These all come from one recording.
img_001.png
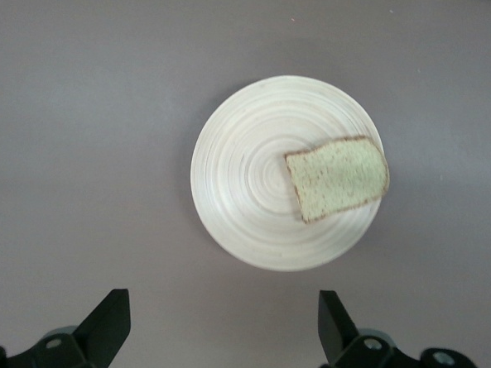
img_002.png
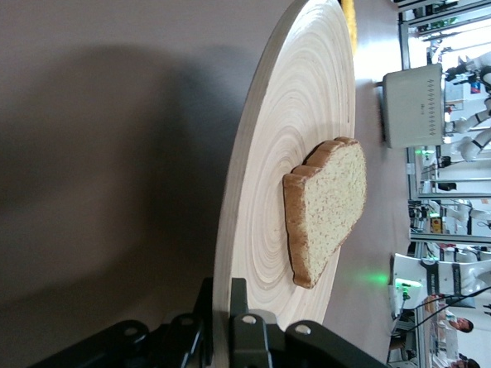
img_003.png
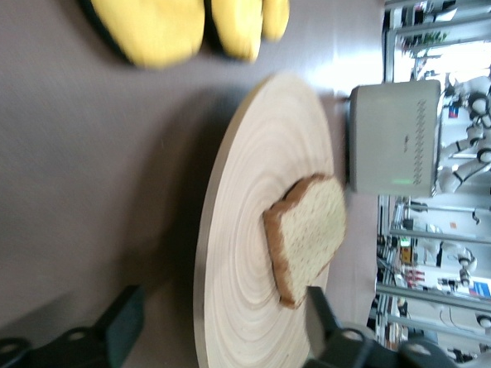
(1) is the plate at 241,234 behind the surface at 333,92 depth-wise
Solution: no
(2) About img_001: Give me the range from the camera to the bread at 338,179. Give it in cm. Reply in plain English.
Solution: The depth is 49.7 centimeters.
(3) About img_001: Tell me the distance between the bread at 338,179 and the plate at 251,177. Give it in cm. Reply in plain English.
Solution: About 13.8 centimeters, straight-line.
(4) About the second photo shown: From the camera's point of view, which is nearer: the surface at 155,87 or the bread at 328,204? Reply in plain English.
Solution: The surface at 155,87 sits closer.
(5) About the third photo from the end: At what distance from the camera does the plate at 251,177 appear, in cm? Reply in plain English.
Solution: The plate at 251,177 sits about 52.6 centimeters away.
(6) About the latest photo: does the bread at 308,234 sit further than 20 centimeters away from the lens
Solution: yes
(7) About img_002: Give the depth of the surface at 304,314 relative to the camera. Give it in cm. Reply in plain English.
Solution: It's roughly 29.4 centimeters from the lens.
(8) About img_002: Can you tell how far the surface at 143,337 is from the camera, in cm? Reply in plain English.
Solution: The depth is 10.7 centimeters.
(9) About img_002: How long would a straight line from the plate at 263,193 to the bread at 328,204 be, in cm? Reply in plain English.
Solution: Around 8.9 centimeters, point to point.
